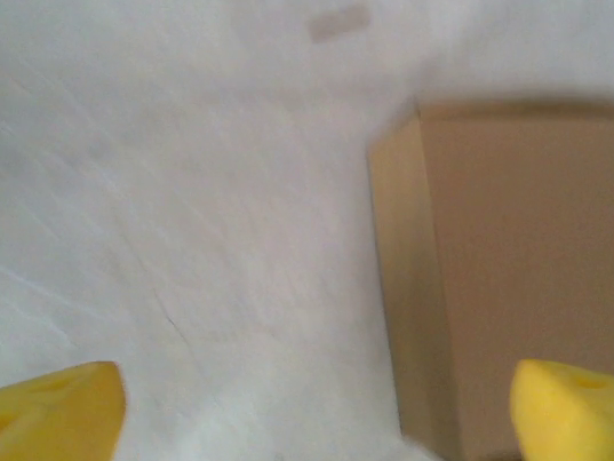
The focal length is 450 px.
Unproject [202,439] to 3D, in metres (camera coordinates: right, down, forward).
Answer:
(-0.046, 0.093, 0.201)

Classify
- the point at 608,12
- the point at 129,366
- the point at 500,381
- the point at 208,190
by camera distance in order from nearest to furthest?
the point at 500,381 → the point at 129,366 → the point at 208,190 → the point at 608,12

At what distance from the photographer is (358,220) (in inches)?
9.18

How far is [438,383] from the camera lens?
18.3cm

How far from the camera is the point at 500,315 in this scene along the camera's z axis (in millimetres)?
179

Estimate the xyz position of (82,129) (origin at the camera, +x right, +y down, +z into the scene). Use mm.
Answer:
(-108, -49, 215)

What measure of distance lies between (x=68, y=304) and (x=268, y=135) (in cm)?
12.3

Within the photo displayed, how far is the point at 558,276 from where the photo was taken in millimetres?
186

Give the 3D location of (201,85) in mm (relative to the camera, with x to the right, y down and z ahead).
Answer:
(-54, -75, 230)

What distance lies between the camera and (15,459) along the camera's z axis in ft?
0.210

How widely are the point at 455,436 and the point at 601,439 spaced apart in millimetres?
116

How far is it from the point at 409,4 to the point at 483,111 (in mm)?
79

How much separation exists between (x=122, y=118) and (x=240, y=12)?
3.44 inches

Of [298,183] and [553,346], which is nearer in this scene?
[553,346]

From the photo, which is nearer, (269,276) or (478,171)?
(478,171)

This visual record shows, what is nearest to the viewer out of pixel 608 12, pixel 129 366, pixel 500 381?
pixel 500 381

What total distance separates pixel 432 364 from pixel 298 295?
7.0 cm

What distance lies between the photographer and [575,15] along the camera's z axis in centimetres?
28.7

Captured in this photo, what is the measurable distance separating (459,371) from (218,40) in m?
0.199

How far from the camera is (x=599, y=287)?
0.189m

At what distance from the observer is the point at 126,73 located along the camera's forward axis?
0.224 metres

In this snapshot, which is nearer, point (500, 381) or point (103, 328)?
point (500, 381)

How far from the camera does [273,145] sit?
23.2 cm
